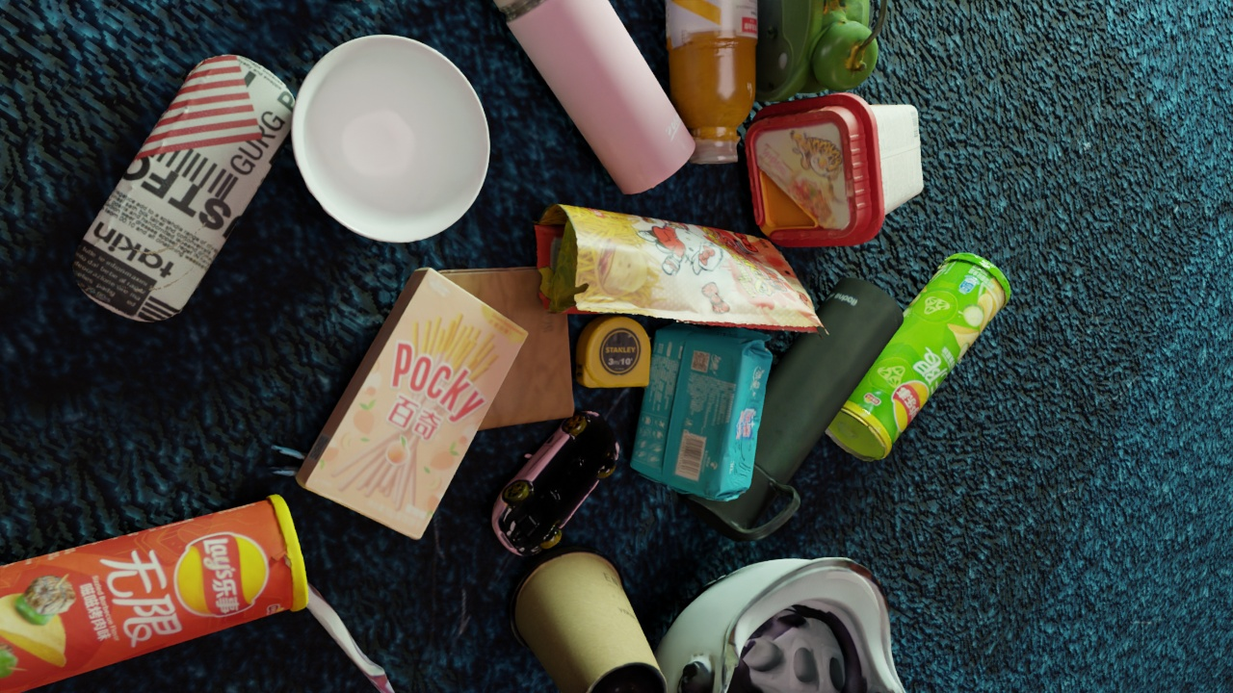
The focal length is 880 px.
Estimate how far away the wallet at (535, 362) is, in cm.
63.0
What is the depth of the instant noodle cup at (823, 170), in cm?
72.2
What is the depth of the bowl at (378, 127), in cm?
54.2
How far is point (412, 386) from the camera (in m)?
0.56
